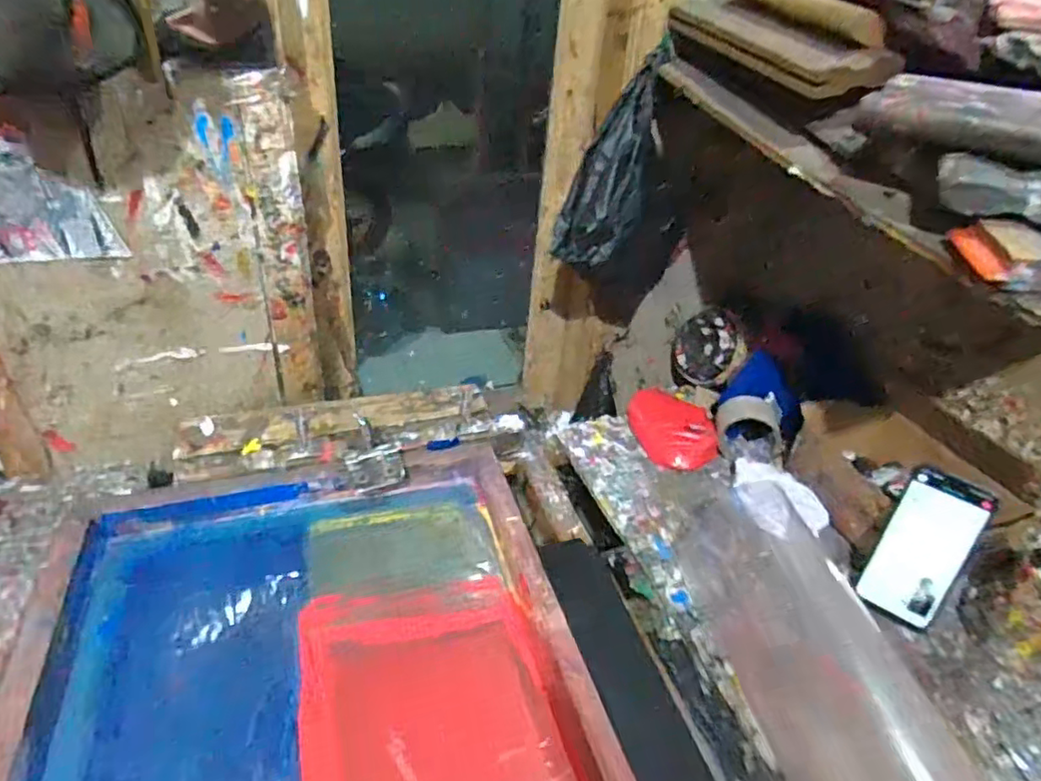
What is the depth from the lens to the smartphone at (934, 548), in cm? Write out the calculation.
Opposite edges: (959, 478), (889, 615)
Physical span parallel to the image plane ≈ 15.8 cm
Span in pixels = √((959 - 889)² + (615 - 478)²) = 154 px
Focal length ≈ 620 px
Depth = focal length × physical span / span in pixels = 620 × 15.8 / 154 = 63.6 cm
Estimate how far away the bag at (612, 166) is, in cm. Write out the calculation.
Opposite edges: (672, 41), (575, 268)
Physical span parallel to the image plane ≈ 30.8 cm
Span in pixels = √((672 - 575)² + (268 - 41)²) = 247 px
Depth = focal length × physical span / span in pixels = 620 × 30.8 / 247 = 77.3 cm
